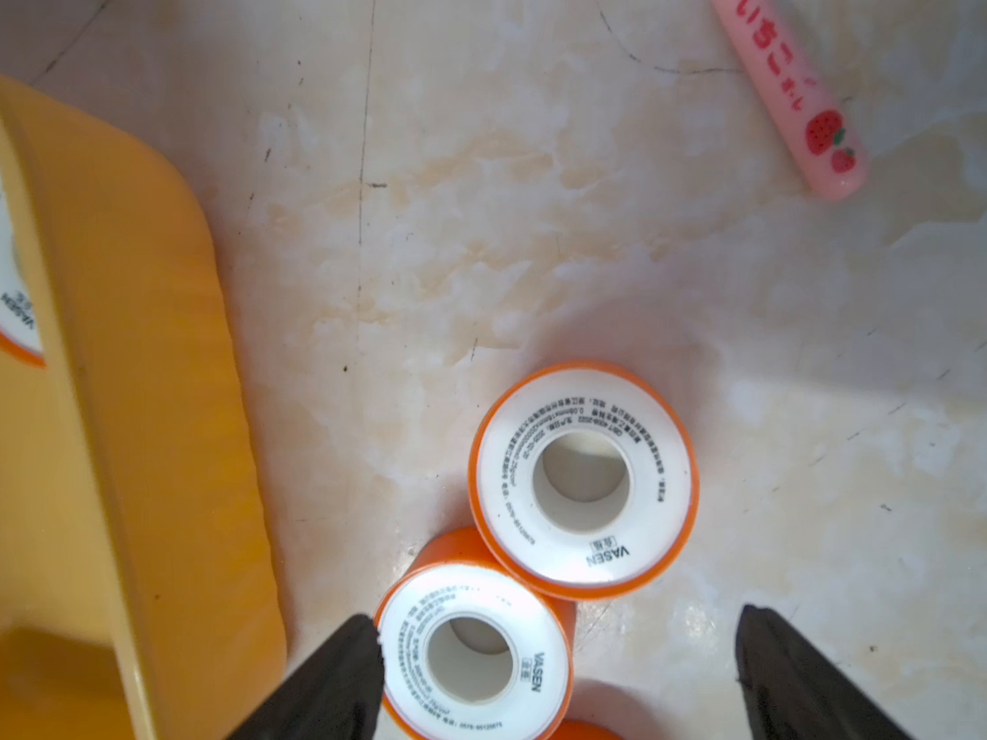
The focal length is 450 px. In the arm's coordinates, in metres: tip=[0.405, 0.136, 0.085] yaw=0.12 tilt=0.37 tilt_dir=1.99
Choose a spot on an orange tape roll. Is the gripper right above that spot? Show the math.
Orange tape roll: at (476, 638)
Going straight down, the gripper lands at: (581, 534)
Error right in the image ≈ -0.042 m
Error up in the image ≈ -0.052 m
Image right, in the arm's axes = (cos(yaw), sin(yaw)) = (cos(0.12), sin(0.12)) = (0.993, 0.120)
Image up, in the arm's axes = (-sin(yaw), cos(yaw)) = (-0.120, 0.993)
Move = error right × image right + error up × image up = -0.042 × (0.993, 0.120) + (-0.052) × (-0.120, 0.993) = (-0.035, -0.057) m
New position = tip + move = (0.405, 0.136) + (-0.035, -0.057) = (0.370, 0.079) m
Distance to move = √((-0.035)² + (-0.057)²) = 0.067 m
Lined up (within 0.02 m)? 0.067 ≥ 0.02, so no
